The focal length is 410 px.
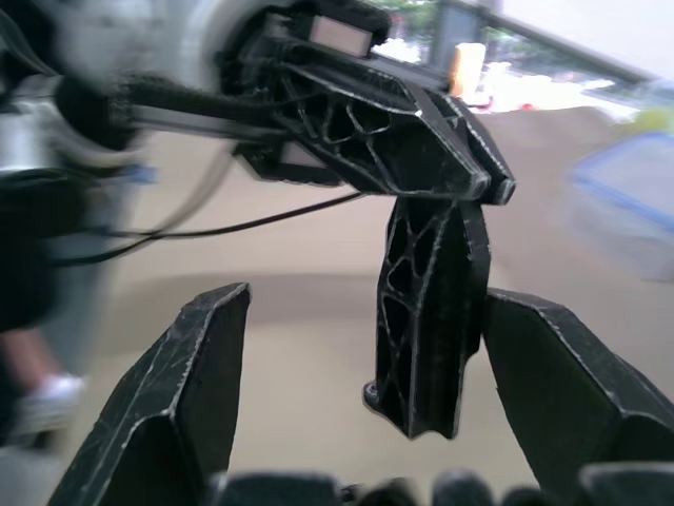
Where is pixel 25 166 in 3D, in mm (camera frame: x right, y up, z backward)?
(-177, 48, -227)

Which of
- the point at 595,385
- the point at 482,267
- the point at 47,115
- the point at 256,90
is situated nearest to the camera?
the point at 595,385

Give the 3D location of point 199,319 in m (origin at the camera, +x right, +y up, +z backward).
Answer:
(-0.025, -0.013, -0.075)

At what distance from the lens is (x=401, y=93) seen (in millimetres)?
91

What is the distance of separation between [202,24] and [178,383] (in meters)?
0.125

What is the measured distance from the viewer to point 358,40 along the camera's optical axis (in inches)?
5.01

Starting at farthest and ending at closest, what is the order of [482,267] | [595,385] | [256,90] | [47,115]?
[47,115], [256,90], [482,267], [595,385]

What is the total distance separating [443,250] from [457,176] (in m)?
0.016

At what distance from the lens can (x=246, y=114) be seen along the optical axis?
0.112m

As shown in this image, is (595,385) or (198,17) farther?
(198,17)

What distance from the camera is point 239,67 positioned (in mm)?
132

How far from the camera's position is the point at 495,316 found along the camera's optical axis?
91 millimetres

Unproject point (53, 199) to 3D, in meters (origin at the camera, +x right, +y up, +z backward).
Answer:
(-0.171, 0.031, -0.242)

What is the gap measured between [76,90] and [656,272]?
52.0 cm

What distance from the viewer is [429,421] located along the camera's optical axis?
0.329 ft

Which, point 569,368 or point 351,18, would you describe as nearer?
point 569,368

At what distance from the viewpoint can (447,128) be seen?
0.286ft

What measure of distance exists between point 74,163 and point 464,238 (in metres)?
0.253

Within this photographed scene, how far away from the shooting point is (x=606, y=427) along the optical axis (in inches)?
2.38

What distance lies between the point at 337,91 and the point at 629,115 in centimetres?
70.8

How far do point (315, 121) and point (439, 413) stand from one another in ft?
0.259

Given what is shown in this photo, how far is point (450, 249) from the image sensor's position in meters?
0.089

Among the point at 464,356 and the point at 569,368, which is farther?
the point at 464,356
